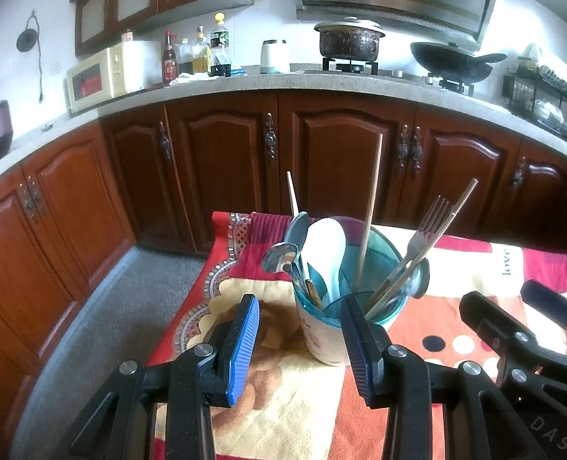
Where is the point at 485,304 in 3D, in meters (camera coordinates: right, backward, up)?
(0.100, -0.095, -0.036)

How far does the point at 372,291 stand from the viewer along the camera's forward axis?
0.260 metres

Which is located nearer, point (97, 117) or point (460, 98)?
point (460, 98)

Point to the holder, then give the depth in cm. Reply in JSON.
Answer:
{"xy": [323, 340], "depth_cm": 23.7}

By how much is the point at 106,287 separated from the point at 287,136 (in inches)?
41.99

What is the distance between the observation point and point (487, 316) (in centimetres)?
8.9

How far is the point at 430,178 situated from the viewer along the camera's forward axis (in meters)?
0.697

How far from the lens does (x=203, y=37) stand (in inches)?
33.44

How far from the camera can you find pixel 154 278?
3.611 feet

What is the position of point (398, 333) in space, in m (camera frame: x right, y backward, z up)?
(0.157, -0.307, -0.141)

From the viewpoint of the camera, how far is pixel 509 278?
328 mm

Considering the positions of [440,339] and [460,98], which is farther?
[460,98]

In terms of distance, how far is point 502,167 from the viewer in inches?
23.25

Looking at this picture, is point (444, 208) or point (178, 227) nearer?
point (444, 208)

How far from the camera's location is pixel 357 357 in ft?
0.258

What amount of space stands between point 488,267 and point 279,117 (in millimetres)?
656

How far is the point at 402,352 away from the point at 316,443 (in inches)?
8.78

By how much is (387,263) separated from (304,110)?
568 mm
